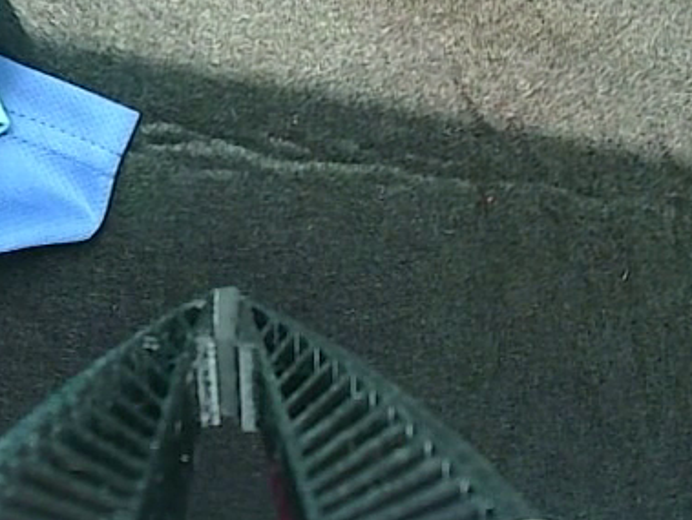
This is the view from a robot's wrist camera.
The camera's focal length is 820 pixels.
From the camera's viewpoint, the farther of the spot at [601, 486] and the spot at [28, 121] is the spot at [601, 486].
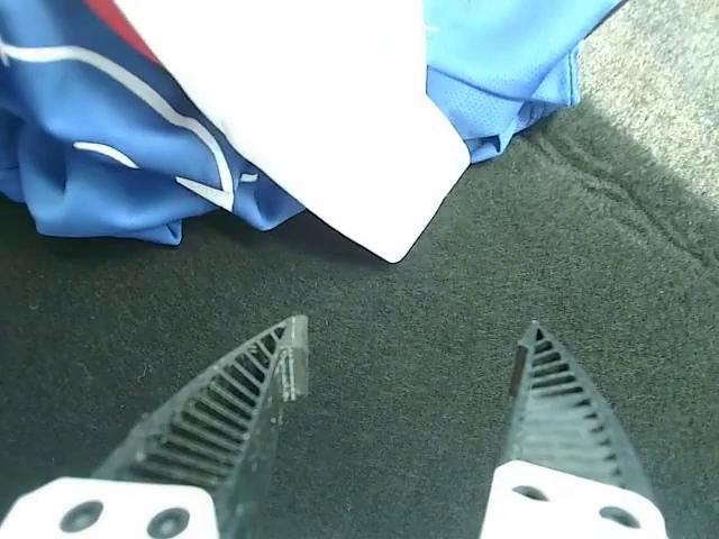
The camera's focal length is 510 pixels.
From the camera's viewpoint, the farther of the spot at [240, 383] and the spot at [229, 162] is the spot at [229, 162].
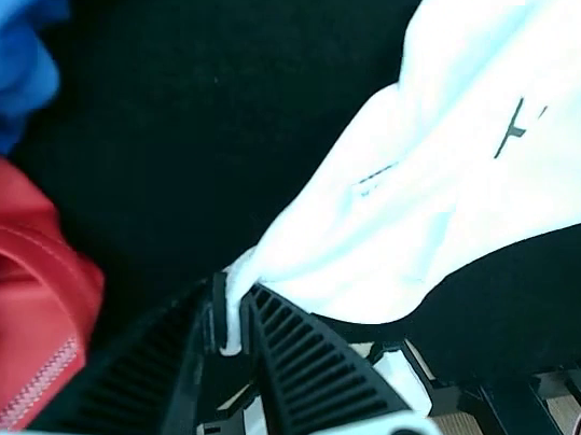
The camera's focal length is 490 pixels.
From the camera's viewpoint, the farther of the spot at [556, 370] and the spot at [39, 116] is the spot at [556, 370].
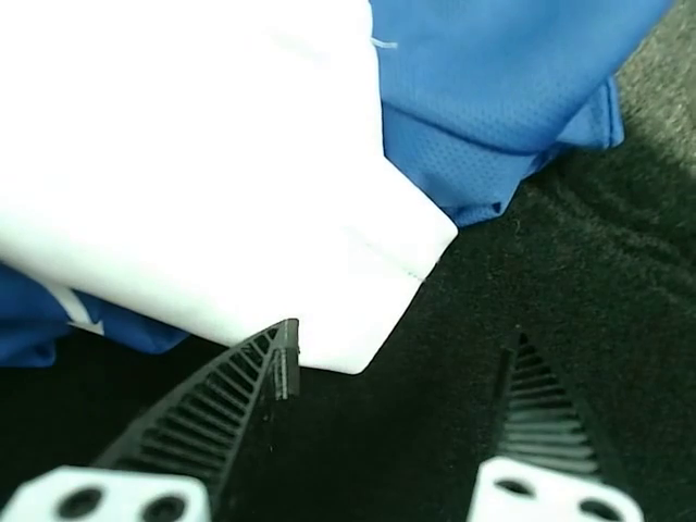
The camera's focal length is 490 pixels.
From the camera's viewpoint, the farther of the spot at [79, 477] and the blue shirt @ [499, 75] is the blue shirt @ [499, 75].
